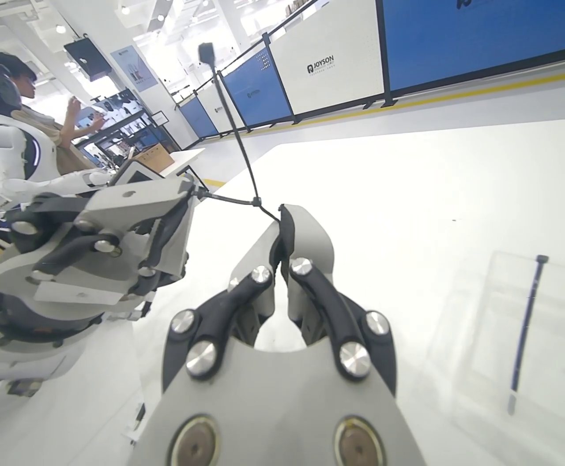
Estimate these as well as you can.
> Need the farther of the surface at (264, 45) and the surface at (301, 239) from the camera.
the surface at (264, 45)
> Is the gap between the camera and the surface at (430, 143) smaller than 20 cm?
nope
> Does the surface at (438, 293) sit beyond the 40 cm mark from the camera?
nope
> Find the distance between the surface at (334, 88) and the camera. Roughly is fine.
about 226 cm
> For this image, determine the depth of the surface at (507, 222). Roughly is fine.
about 21 cm
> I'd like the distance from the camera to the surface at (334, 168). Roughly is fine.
about 42 cm
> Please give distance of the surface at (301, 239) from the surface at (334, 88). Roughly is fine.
about 268 cm
